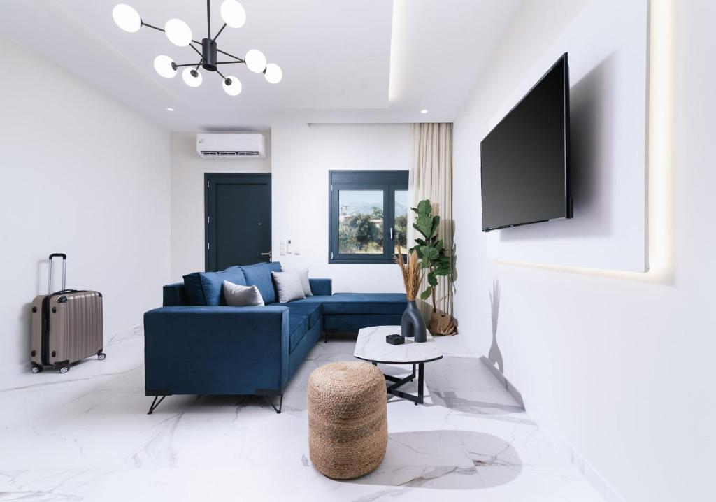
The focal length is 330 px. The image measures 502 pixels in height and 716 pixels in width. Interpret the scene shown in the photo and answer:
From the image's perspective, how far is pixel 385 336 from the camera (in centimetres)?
260

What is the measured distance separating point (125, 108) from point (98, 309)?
8.09 feet

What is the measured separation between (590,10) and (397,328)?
2.32m

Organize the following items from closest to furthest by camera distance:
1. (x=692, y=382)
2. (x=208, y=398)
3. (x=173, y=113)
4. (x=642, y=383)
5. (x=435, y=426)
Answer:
(x=692, y=382) → (x=642, y=383) → (x=435, y=426) → (x=208, y=398) → (x=173, y=113)

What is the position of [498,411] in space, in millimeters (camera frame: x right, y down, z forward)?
(919, 1051, 2170)

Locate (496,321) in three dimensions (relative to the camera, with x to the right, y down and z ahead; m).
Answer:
(1.17, 0.59, 2.79)

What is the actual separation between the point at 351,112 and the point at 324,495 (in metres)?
3.84

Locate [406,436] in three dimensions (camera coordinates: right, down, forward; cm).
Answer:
(27, 105, 187)

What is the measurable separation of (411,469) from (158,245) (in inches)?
179

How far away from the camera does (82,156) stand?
3.41m

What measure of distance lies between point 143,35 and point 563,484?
383 cm

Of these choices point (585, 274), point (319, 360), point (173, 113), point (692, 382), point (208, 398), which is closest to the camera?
point (692, 382)

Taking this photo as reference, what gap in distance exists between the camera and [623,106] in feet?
4.15

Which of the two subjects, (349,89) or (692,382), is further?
(349,89)

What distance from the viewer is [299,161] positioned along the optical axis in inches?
186

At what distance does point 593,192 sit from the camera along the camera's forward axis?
146 cm

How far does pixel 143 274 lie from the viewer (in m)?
4.39

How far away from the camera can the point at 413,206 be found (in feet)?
15.2

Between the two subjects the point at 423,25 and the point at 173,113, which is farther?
the point at 173,113

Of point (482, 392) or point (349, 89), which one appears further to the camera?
point (349, 89)

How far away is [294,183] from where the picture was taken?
474 cm

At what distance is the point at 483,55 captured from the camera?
2.93 meters

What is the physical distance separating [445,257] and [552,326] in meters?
2.33
